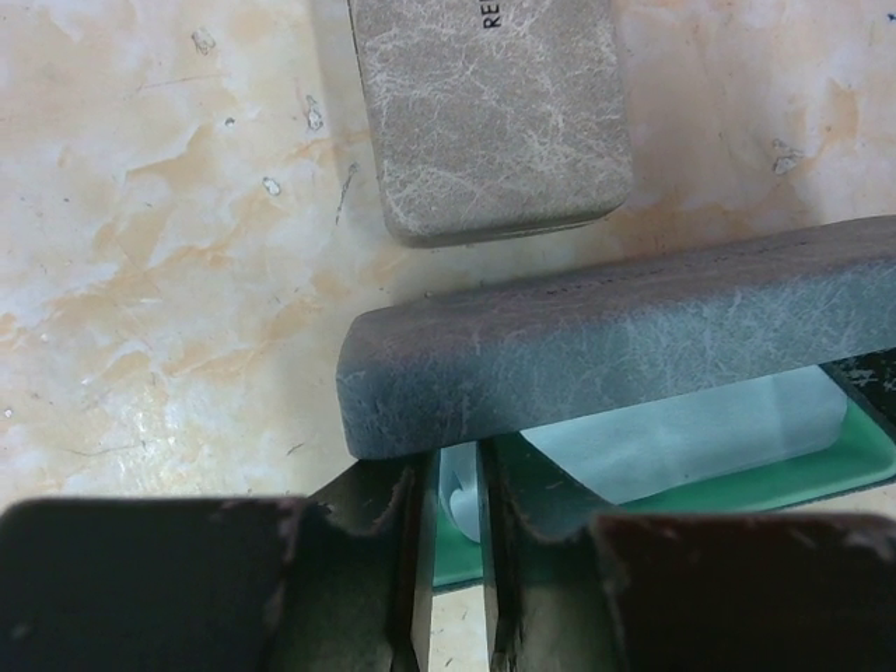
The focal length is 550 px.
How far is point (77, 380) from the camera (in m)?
0.161
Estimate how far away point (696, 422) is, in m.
0.176
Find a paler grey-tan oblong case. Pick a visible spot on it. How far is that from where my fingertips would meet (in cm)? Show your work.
Where the fingertips would meet: at (458, 407), depth: about 14.9 cm
Paler grey-tan oblong case: at (496, 105), depth: about 13.6 cm
Forward = object depth - fingertip depth = 13.6 - 14.9 = -1.3 cm
Right of the fingertips: about 0.9 cm
Down from the fingertips: about -7.7 cm
Straight-line distance = sqrt(forward^2 + right^2 + down^2) = sqrt((-1.3)^2 + 0.9^2 + (-7.7)^2) = 7.9 cm
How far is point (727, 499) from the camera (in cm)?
17.0
